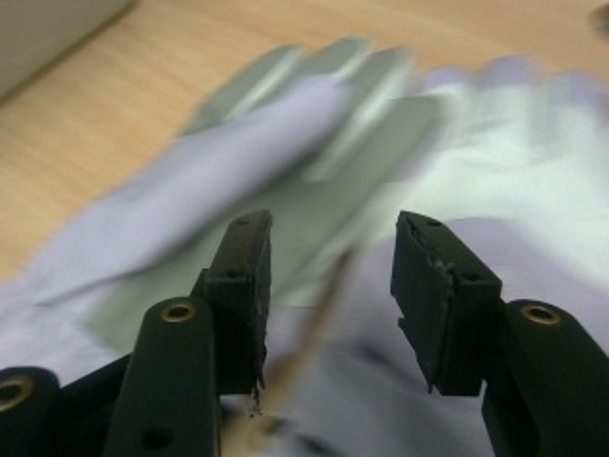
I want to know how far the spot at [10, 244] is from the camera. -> 0.192 m.
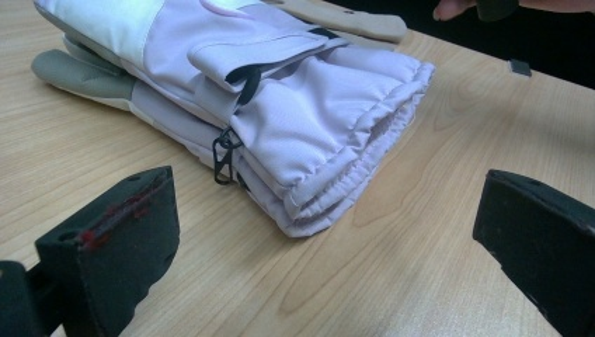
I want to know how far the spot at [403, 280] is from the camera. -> 0.139 m.
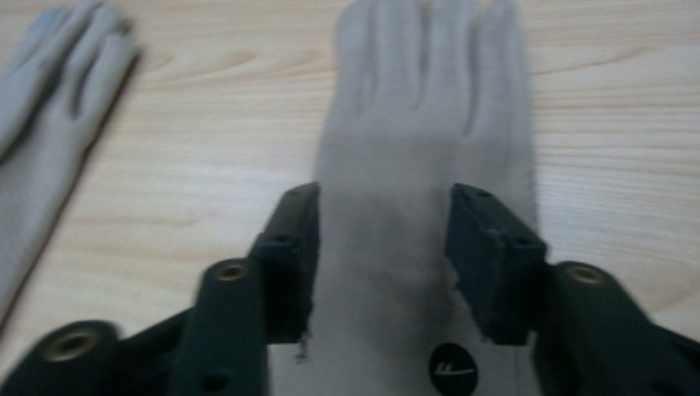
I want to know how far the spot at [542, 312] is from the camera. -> 0.070 m.
